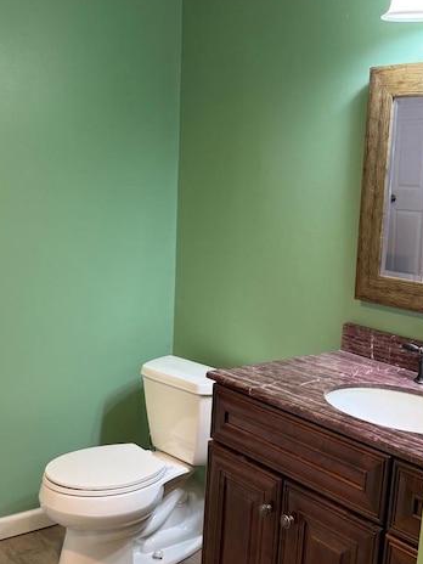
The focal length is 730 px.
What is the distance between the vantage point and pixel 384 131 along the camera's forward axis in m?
2.18

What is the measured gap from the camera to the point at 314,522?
5.57 feet

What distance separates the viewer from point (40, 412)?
280 cm

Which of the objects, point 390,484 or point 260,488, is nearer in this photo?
point 390,484

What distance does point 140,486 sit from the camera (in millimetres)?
2373

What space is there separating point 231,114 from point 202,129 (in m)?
0.18

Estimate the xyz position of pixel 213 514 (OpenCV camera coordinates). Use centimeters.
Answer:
(1, 65, 200)

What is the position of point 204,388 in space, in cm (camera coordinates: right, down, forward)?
(-2, 37, 250)

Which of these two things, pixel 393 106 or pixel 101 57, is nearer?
pixel 393 106

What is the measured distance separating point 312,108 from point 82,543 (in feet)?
5.44

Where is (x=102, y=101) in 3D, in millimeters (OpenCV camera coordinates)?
(-409, -676, 2794)

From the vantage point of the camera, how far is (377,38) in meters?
2.21

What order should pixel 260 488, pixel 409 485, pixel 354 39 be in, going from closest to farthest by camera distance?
pixel 409 485 < pixel 260 488 < pixel 354 39

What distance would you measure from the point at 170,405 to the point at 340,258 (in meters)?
0.82

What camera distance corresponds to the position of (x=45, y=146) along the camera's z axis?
267 centimetres

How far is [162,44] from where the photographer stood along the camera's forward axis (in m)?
2.91

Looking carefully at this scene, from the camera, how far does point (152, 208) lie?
2973mm

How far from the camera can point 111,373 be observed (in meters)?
2.97

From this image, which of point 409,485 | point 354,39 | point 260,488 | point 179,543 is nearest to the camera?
point 409,485

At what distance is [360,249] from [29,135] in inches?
48.8

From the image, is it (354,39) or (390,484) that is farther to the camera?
(354,39)

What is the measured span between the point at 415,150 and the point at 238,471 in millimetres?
1041

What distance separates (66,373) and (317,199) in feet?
3.92
